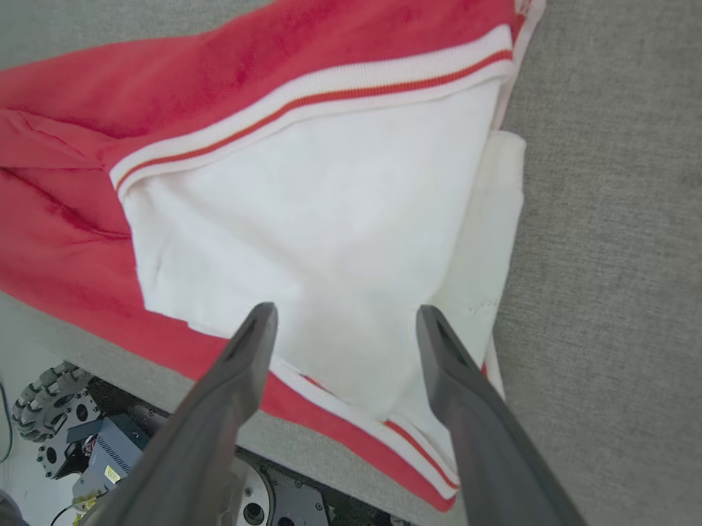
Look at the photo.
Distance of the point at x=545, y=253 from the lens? 11.8 cm.
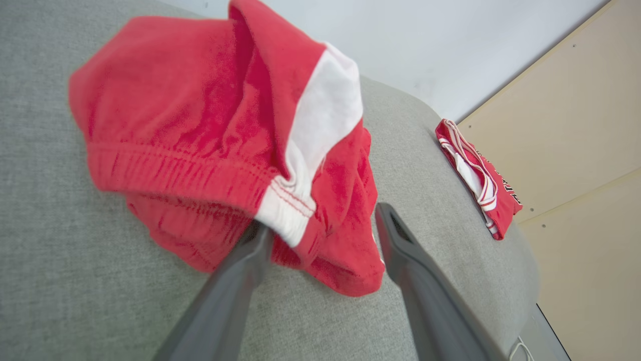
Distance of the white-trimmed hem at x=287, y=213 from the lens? 8.9 cm.
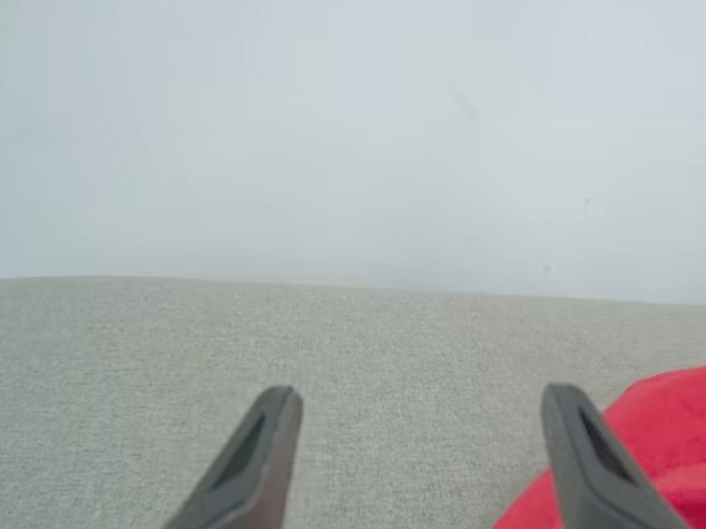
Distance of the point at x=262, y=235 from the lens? 69.4 cm.
